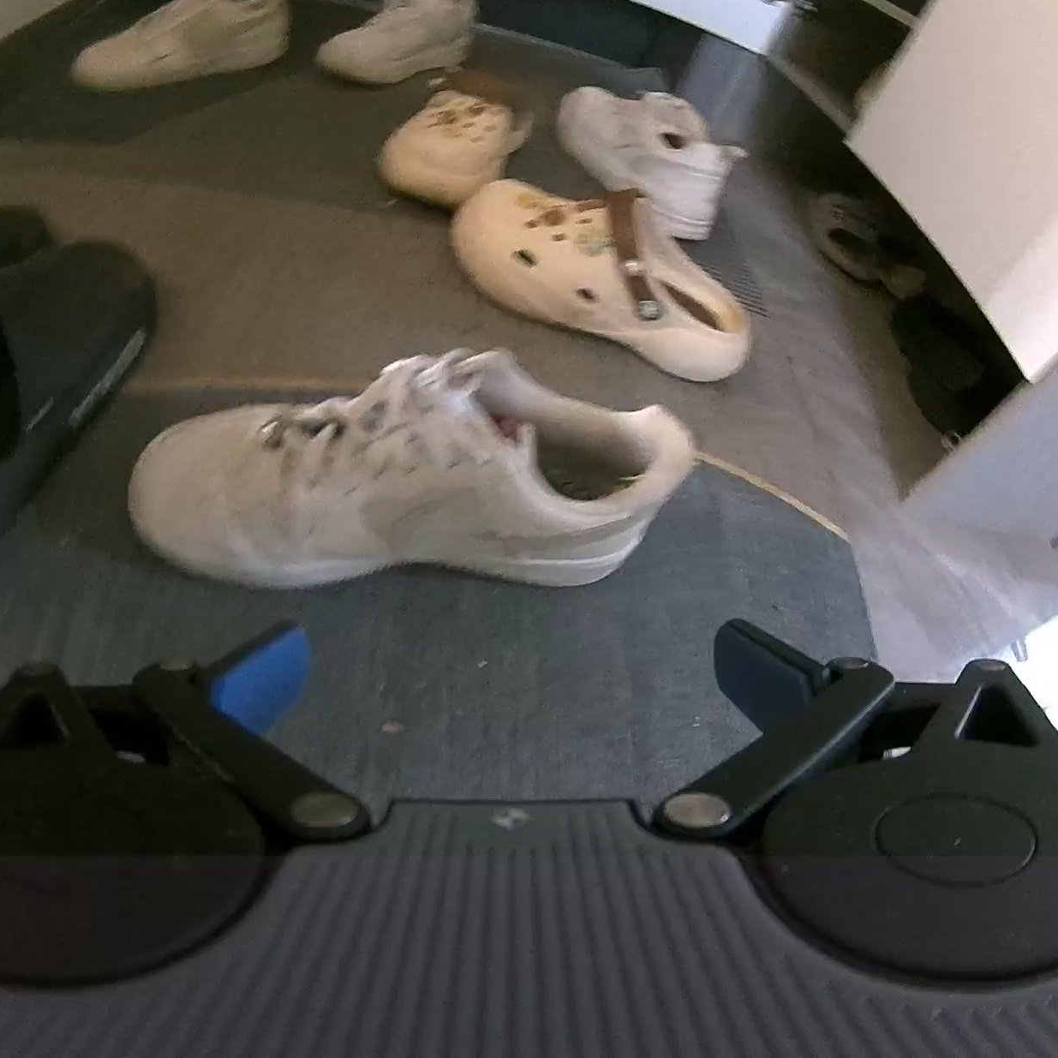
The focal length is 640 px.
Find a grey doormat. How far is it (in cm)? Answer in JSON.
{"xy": [447, 684], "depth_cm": 32.5}
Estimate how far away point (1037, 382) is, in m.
0.398
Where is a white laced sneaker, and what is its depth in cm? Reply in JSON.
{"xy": [423, 27], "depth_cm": 68.8}
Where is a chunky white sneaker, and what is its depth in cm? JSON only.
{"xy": [457, 460], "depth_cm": 27.3}
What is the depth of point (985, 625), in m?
0.493
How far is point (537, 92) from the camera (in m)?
0.827
